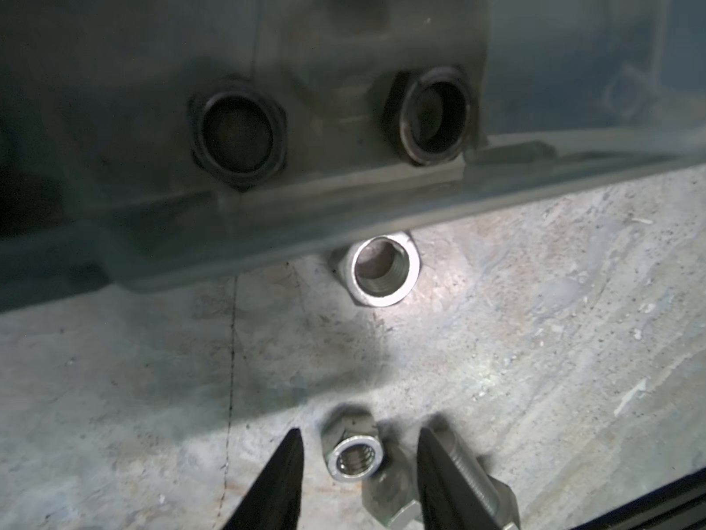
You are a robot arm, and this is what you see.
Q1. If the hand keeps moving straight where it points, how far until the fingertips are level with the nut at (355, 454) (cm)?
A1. 1.0

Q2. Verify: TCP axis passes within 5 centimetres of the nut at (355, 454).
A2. yes

